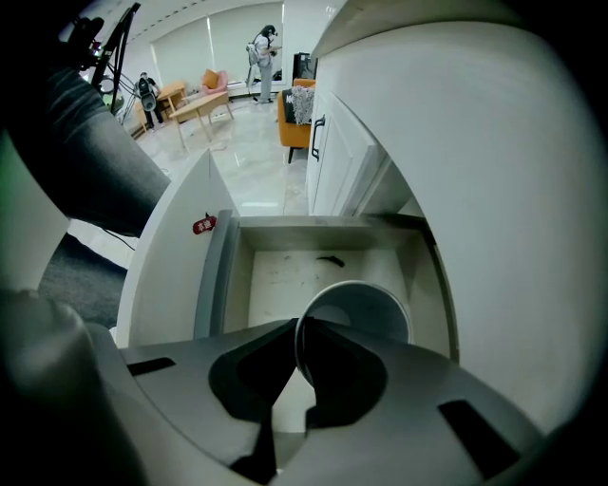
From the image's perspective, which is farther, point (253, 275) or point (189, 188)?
point (253, 275)

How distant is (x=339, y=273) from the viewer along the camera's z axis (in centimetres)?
18.0

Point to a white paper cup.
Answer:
(366, 314)

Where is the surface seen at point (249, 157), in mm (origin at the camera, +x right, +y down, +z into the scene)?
(-507, -823, 1098)

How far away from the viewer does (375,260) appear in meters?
0.19

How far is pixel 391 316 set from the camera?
9.9cm

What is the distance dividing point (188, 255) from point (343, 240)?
15.4 cm

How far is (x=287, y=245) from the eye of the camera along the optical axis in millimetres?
176

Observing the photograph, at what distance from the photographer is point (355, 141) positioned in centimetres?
12.4

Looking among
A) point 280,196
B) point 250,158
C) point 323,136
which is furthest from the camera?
point 250,158

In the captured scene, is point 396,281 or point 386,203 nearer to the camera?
point 386,203

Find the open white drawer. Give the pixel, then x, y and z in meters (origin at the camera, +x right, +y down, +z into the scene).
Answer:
(286, 270), at (-0.025, 0.029, 0.180)

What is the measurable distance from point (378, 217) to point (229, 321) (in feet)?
0.61

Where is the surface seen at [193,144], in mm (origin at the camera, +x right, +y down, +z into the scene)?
(-1397, -1287, 1244)

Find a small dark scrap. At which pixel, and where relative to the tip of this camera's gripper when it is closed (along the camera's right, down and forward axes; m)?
[331, 259], offset (0.041, -0.037, 0.079)

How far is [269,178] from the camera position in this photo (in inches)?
38.41

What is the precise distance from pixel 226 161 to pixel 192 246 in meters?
1.41

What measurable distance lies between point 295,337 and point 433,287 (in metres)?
0.16

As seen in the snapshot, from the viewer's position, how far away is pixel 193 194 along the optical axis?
82mm

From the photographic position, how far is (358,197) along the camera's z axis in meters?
0.15
